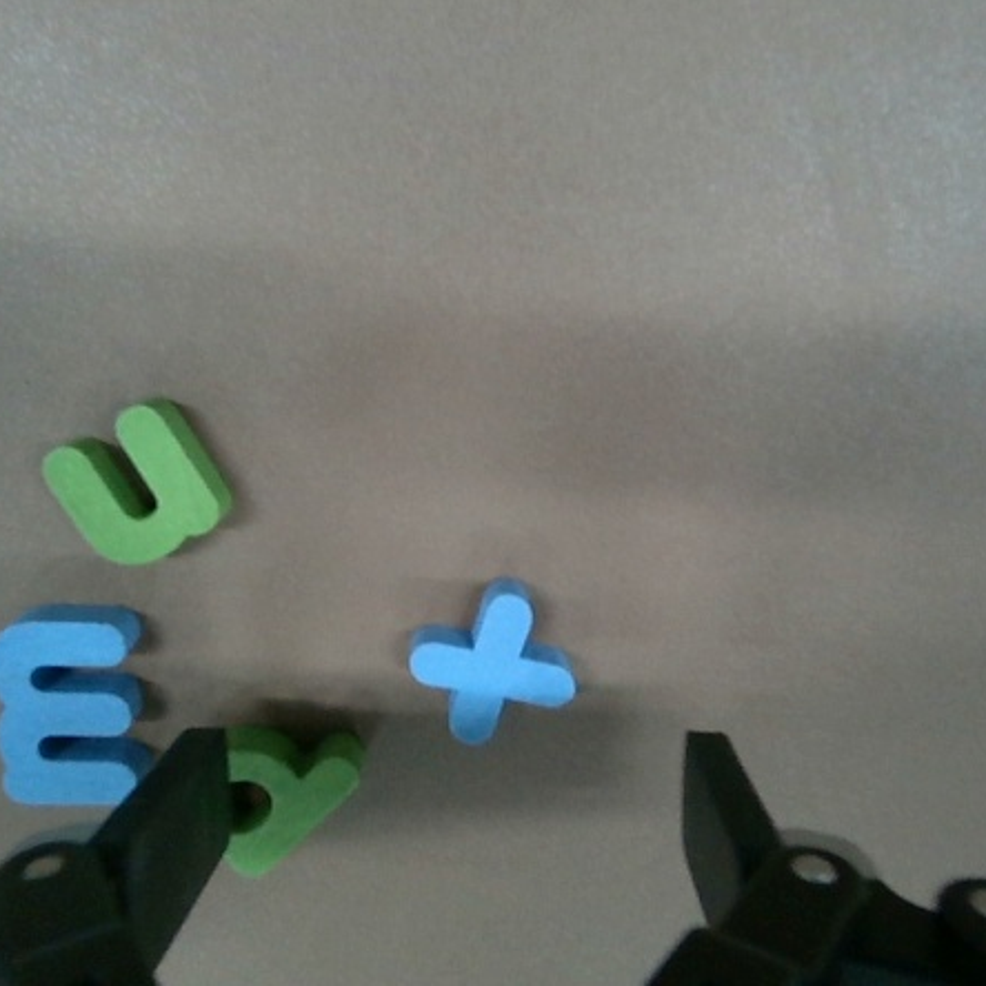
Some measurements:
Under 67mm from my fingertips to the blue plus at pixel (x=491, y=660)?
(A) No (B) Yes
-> B
